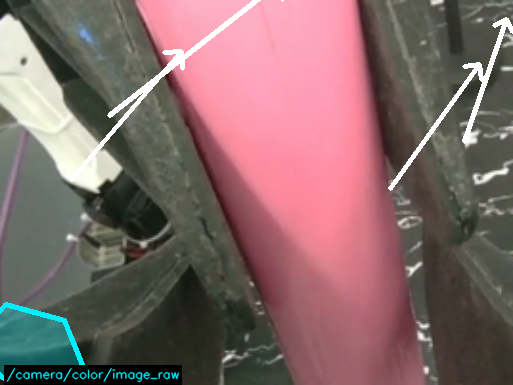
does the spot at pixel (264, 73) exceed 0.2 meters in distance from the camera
nope
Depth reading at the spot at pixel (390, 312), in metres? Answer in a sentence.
The spot at pixel (390, 312) sits about 0.121 meters away.
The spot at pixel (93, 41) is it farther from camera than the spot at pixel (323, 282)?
nope
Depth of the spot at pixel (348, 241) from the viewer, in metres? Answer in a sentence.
The spot at pixel (348, 241) sits about 0.105 meters away.
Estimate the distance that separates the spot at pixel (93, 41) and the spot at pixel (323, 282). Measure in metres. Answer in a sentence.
I'd say 0.056 meters.
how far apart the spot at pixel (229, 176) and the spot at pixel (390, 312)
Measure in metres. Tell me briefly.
approx 0.048 meters
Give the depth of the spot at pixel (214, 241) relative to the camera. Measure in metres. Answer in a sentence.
It's about 0.098 meters away.
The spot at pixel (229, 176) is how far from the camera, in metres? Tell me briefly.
Depth: 0.097 meters.
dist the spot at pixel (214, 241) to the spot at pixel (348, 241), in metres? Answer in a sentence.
I'd say 0.024 meters.
